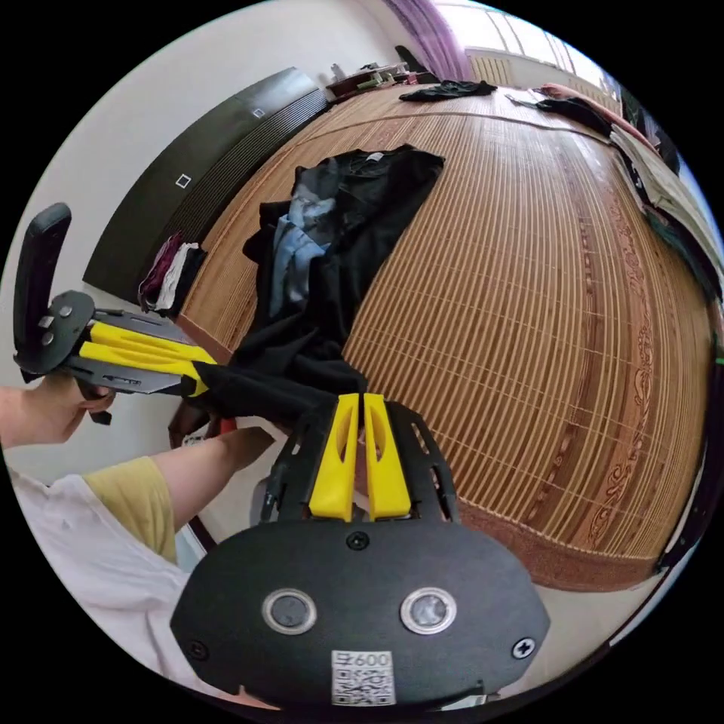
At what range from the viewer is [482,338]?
234 millimetres

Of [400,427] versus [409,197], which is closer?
[400,427]

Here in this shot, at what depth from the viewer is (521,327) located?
0.701 feet

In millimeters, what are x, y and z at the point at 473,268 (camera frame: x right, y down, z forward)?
(161, -146, 254)

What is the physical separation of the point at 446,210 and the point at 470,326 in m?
0.22

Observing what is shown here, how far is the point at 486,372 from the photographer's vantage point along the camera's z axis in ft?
0.74

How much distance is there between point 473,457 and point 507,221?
0.35 m

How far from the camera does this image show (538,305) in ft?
0.68

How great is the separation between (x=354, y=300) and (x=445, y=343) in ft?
0.49

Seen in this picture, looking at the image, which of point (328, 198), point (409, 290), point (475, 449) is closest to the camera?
point (475, 449)

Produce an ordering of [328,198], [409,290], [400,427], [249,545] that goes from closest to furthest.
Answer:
[249,545] → [400,427] → [409,290] → [328,198]

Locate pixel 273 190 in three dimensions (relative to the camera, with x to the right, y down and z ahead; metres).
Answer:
(-0.314, -0.652, 0.557)

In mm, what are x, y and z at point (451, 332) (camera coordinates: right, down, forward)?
(116, -49, 252)

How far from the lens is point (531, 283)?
0.702 feet

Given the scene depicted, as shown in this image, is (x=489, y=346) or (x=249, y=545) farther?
(x=489, y=346)

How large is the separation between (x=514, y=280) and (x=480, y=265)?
0.05 m

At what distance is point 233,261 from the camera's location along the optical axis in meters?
0.53

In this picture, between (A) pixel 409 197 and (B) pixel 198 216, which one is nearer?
(A) pixel 409 197

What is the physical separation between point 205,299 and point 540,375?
833 millimetres

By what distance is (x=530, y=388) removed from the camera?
0.647 ft

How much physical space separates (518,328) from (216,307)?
0.68 meters

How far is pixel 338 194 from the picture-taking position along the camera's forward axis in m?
0.38

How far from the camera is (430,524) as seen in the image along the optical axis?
0.150ft
